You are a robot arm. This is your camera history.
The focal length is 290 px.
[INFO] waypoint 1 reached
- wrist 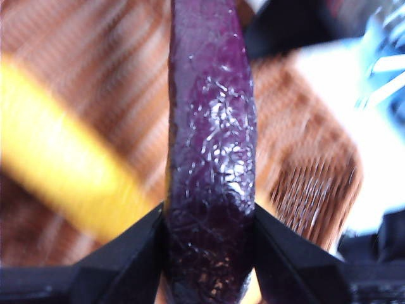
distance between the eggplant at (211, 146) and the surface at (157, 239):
3.5 cm
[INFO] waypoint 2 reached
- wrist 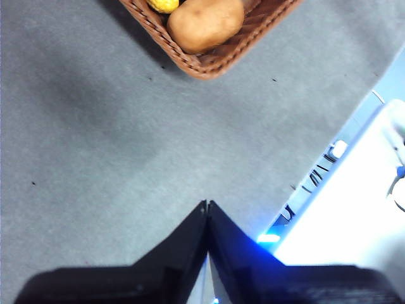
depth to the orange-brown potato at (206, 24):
36.1 cm
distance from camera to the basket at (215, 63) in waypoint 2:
36.4 cm
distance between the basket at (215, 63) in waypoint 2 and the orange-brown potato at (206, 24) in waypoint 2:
5.0 cm
